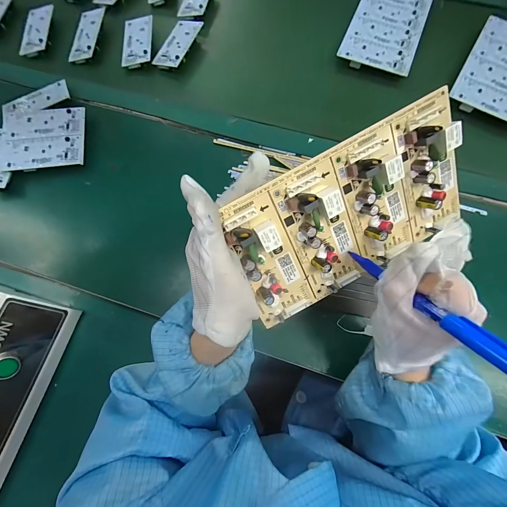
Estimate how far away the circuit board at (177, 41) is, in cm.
48.6
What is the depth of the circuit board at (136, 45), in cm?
49.1
